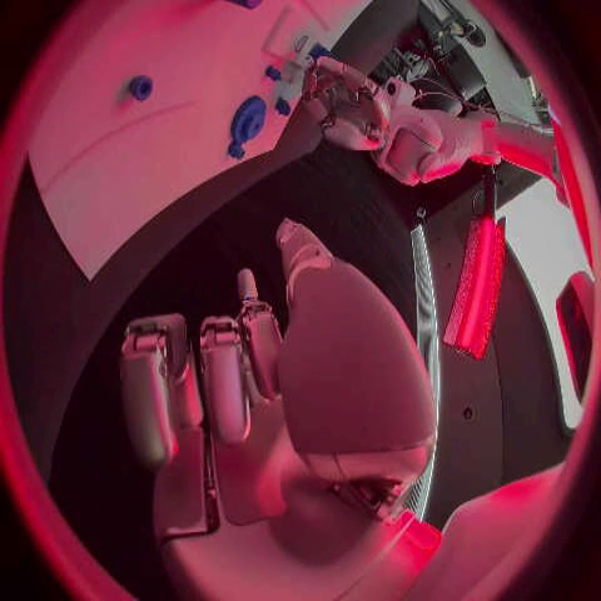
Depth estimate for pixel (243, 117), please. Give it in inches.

6 in

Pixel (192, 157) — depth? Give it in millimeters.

154 mm

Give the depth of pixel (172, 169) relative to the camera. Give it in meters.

0.14 m

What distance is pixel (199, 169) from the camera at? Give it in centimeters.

18 cm

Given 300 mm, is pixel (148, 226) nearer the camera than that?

Yes

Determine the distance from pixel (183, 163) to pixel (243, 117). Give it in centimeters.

9 cm

